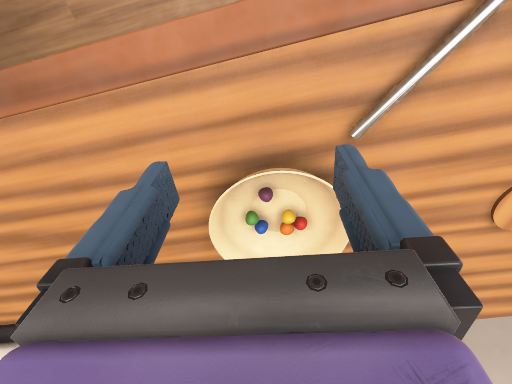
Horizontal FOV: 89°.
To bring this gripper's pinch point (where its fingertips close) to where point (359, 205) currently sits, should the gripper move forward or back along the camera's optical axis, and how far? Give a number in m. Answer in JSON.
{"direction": "back", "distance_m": 0.054}

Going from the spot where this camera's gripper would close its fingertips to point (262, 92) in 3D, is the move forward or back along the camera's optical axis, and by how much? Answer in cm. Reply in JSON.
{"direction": "forward", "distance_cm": 15.8}

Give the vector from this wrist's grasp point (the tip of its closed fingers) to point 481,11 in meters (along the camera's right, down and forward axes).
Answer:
(0.220, -0.164, 0.096)

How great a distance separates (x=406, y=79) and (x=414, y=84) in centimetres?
1.0

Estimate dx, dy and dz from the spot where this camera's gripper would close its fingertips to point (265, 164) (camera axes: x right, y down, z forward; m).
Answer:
(0.016, -0.028, 0.212)

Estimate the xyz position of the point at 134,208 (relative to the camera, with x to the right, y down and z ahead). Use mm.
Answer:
(-53, 7, 112)

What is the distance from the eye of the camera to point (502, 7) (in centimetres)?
25.9

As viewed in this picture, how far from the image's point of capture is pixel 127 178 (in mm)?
384

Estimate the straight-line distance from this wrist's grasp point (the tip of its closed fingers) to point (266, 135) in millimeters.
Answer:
199

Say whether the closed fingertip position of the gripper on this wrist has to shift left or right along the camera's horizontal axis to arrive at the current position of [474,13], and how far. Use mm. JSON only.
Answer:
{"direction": "right", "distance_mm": 216}

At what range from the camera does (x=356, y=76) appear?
0.979 ft

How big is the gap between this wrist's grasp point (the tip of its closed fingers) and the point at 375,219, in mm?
80

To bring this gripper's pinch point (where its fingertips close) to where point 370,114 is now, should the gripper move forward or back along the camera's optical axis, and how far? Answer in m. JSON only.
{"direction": "forward", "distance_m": 0.157}

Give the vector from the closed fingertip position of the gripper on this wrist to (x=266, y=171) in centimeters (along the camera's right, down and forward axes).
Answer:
(1.5, -1.5, 16.3)

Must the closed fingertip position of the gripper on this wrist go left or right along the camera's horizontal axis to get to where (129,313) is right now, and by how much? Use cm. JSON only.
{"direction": "left", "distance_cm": 2.6}

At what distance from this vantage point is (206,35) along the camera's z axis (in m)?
0.28

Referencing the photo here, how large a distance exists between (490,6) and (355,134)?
0.16m

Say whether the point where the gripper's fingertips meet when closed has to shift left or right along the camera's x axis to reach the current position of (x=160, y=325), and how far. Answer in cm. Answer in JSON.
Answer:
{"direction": "left", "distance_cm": 1.8}

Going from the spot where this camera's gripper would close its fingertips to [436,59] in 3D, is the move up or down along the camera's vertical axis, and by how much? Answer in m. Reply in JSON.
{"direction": "up", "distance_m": 0.129}
